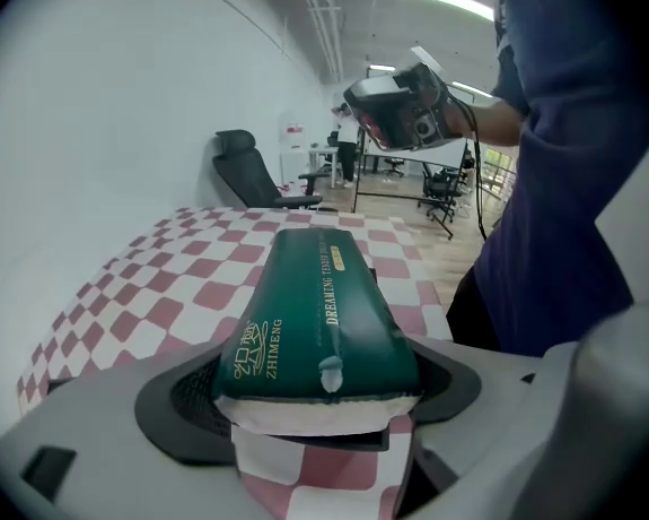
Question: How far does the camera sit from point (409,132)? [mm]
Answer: 200 millimeters

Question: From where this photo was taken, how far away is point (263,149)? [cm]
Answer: 138.8 centimeters

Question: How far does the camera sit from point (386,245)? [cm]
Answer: 44.2 centimeters

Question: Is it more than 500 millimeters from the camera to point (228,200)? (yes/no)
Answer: yes

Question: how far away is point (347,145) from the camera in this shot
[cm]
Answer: 267.0 centimeters

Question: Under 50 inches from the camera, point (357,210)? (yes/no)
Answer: no

